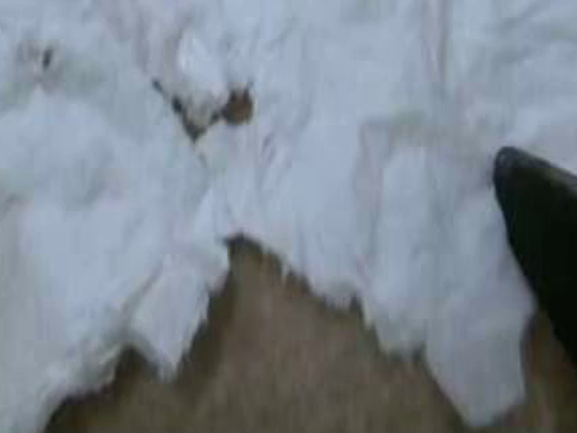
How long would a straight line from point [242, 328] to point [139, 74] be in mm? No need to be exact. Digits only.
40
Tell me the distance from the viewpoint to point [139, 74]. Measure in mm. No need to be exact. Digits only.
118
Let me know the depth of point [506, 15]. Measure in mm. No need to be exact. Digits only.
128
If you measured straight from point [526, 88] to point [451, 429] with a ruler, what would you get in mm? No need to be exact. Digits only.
49
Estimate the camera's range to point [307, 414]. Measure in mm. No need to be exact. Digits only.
124
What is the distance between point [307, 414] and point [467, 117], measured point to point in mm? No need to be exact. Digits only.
50
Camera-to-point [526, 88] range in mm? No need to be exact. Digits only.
128
